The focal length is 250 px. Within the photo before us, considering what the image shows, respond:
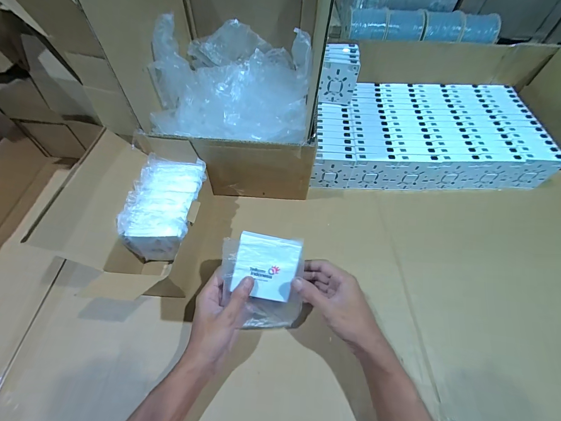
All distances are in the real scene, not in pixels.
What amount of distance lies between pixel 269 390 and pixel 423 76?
76.4 cm

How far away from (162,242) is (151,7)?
39.5 cm

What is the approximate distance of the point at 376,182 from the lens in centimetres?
55.4

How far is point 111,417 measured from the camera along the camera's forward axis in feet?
1.076

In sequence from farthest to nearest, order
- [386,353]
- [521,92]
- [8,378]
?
[521,92] → [8,378] → [386,353]

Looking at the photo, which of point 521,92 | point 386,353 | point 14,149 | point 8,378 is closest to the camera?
point 386,353

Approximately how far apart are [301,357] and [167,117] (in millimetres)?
469

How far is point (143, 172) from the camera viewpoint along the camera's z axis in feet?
1.405

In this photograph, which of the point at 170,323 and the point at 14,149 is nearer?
the point at 170,323

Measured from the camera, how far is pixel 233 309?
0.331 meters

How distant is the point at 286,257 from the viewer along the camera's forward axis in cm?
34.7

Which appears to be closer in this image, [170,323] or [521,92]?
[170,323]

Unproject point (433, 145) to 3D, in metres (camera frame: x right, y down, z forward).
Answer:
(0.320, -0.136, 0.533)

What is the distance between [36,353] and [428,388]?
0.559 meters

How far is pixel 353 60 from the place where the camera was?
1.777 ft

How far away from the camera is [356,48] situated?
0.569 meters

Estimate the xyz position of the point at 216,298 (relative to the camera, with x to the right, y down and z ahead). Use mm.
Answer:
(-90, 125, 360)

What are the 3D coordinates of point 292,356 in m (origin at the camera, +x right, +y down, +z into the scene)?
(0.017, 0.208, 0.365)

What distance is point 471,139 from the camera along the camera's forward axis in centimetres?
54.5

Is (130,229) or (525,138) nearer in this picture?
(130,229)

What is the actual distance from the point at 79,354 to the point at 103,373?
0.165 ft

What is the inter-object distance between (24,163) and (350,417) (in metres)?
0.746

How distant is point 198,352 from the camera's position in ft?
1.034
